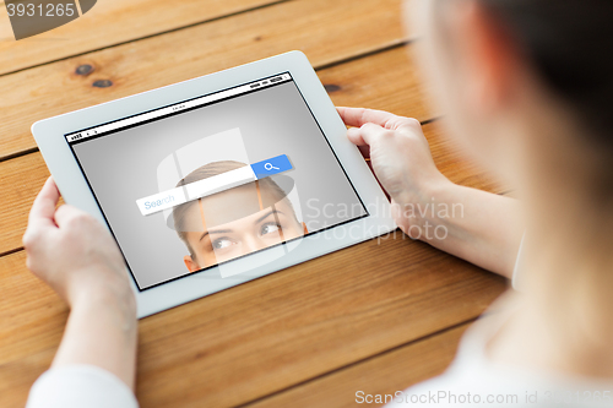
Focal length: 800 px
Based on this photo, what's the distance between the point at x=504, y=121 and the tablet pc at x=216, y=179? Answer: Approximately 26.3 cm
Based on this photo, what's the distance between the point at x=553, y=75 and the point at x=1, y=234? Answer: Approximately 44.7 cm
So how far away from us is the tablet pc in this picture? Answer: Approximately 63.2 cm
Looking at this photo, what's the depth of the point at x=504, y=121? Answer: Approximately 44.2 cm
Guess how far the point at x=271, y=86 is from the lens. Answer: Approximately 67.8 cm
